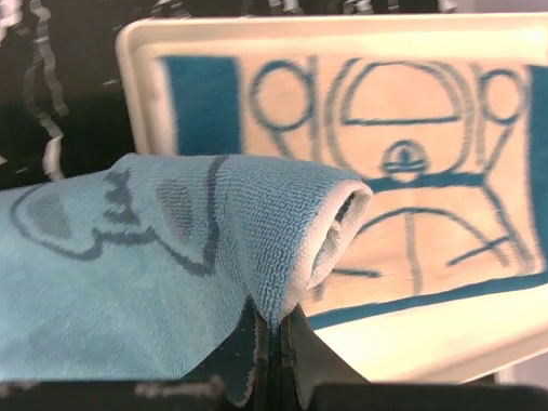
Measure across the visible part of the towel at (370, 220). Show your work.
Physical size: about 18.5 cm
Opposite edges: (365, 59), (374, 313)
Size in the image = sqrt((374 - 365)^2 + (313 - 59)^2) = 254 px
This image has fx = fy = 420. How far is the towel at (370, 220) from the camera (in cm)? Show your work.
Depth = focal length * physical size / size in the image = 420 * 18.5 / 254 = 30.6 cm
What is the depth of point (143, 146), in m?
0.257
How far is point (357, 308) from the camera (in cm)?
31.5
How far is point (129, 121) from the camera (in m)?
0.292
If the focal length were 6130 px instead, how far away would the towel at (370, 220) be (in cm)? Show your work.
Depth = focal length * physical size / size in the image = 6130 * 18.5 / 254 = 446.5 cm
